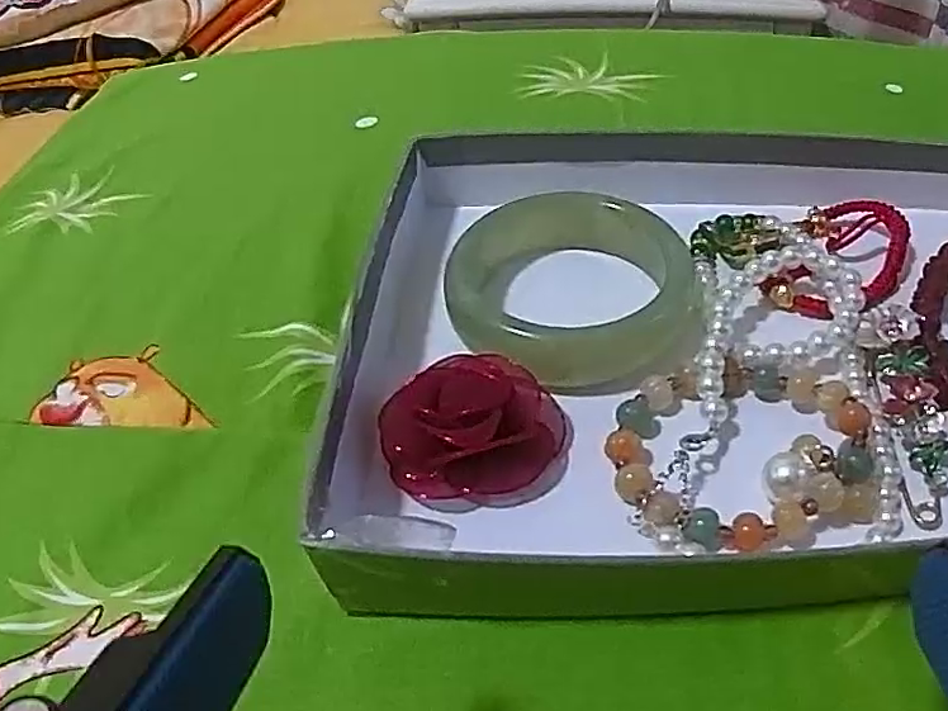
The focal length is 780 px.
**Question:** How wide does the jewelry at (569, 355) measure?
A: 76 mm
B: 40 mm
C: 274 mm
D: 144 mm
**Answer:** A: 76 mm

